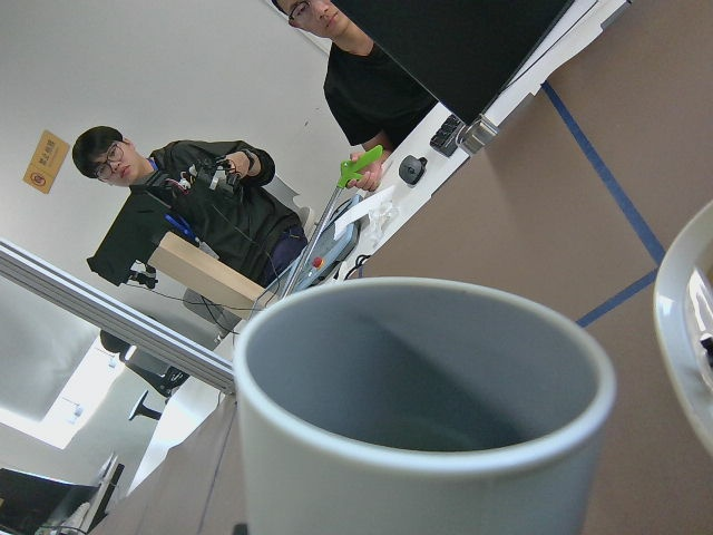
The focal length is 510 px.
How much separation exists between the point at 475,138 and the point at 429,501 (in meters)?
0.743

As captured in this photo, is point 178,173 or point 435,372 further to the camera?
point 178,173

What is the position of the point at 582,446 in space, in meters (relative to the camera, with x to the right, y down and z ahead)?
(0.042, 0.034, 0.096)

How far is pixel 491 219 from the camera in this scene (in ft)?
2.031

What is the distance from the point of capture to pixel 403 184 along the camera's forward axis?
1.267 m

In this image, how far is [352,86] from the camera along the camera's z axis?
1.559 metres

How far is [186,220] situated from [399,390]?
192.2 centimetres

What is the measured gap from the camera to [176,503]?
3.346 feet

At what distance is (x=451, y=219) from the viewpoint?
2.322 ft

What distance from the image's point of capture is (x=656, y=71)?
0.511 m

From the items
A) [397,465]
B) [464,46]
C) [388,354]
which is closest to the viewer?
[397,465]

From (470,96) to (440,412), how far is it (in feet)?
2.159

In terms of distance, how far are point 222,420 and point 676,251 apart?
1.008m

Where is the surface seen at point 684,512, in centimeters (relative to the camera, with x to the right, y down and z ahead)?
(17.6, 13.3, 27.6)

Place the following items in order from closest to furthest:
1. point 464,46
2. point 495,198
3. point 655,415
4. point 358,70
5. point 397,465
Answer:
1. point 397,465
2. point 655,415
3. point 495,198
4. point 464,46
5. point 358,70

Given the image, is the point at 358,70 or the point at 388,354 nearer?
the point at 388,354

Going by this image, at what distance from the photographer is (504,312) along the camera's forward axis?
0.143 m

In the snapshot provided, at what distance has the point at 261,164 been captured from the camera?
1.990m

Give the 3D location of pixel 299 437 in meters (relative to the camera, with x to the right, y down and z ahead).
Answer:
(-0.011, 0.031, 0.093)

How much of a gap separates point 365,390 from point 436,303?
3.4 cm

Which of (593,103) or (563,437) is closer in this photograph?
(563,437)

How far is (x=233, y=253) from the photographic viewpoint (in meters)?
1.959

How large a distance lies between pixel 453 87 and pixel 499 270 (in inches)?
12.31
